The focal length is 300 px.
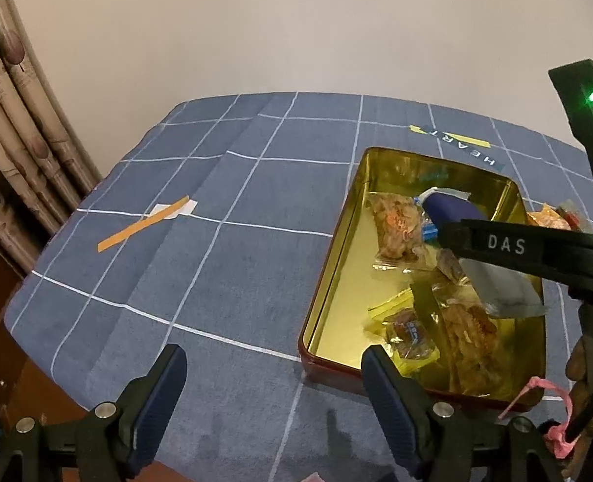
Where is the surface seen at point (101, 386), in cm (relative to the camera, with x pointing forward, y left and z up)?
(20.3, 17.3, -12.7)

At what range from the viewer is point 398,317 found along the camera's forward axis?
0.208 meters

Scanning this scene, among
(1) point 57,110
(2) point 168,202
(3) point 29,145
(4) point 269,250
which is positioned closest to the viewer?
(4) point 269,250

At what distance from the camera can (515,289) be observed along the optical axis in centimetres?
15.1

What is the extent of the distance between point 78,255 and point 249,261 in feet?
0.809

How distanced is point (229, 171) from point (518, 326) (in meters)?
0.374

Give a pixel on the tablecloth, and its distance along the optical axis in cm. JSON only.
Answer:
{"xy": [202, 242], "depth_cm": 30.7}

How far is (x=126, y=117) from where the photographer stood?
2.262ft

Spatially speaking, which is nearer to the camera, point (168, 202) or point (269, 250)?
point (269, 250)

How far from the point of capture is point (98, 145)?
31.13 inches

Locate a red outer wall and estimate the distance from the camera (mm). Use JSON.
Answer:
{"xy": [324, 372], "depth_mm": 176}

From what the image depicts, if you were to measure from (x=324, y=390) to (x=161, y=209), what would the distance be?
0.292 metres

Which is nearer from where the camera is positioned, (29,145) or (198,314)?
(198,314)

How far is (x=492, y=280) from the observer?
0.509 ft

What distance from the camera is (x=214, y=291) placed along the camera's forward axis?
0.875 feet

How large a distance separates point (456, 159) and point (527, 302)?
0.280 m

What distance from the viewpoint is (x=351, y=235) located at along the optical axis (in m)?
0.283

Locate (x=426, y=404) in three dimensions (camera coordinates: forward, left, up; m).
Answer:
(0.072, -0.038, -0.045)

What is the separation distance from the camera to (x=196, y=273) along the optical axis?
0.925 feet
